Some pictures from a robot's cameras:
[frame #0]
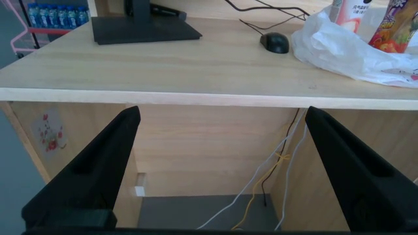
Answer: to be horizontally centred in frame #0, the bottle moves left.
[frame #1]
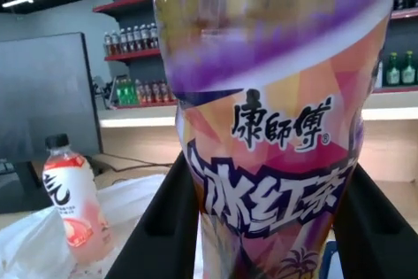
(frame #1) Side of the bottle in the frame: left.
